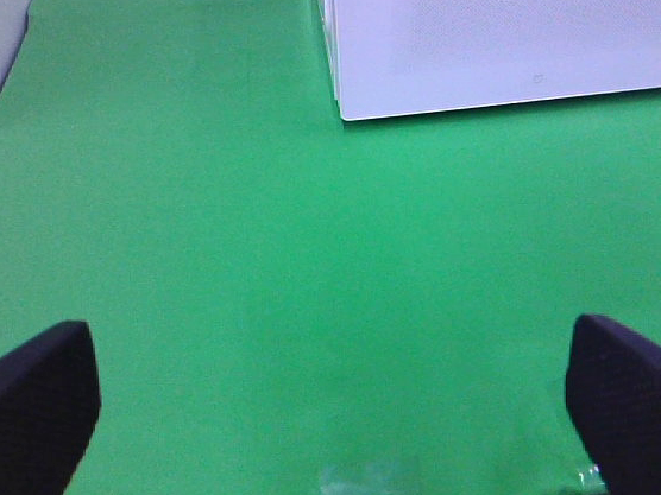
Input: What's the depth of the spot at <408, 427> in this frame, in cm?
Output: 37.5 centimeters
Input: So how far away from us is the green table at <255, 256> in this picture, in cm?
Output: 46.6 centimeters
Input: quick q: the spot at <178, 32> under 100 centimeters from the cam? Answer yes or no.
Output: Yes
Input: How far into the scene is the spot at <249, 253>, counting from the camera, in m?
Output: 0.469 meters
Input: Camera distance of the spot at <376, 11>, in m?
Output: 0.452 meters
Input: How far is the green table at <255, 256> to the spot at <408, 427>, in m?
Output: 0.176 meters
